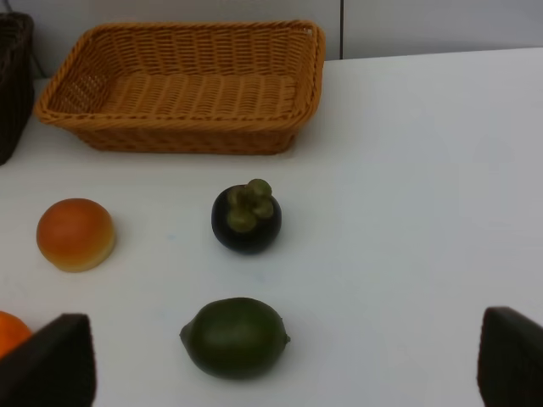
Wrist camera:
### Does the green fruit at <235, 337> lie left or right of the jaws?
left

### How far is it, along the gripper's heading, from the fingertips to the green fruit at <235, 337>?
0.199 metres

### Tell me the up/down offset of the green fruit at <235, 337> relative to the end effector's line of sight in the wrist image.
down: 0.151 metres

